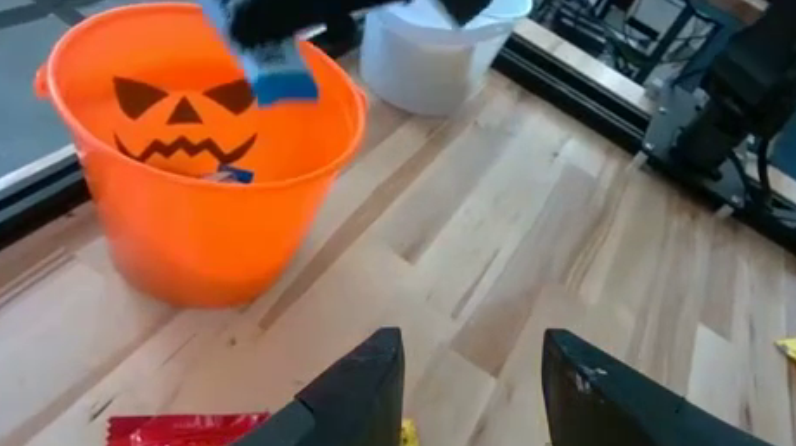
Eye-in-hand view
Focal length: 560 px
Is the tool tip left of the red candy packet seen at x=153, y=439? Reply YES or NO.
NO
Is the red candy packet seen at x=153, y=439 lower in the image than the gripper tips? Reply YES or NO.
YES
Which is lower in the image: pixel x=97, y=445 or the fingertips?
pixel x=97, y=445
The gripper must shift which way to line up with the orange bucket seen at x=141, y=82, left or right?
left
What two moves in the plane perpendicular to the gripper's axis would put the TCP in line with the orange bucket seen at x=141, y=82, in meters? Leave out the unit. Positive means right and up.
(-0.175, 0.043)
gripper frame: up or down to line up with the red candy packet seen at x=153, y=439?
down
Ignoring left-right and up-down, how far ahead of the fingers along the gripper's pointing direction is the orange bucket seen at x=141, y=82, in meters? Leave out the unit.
0.237
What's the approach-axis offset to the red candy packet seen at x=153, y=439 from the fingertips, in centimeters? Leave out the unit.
12.3
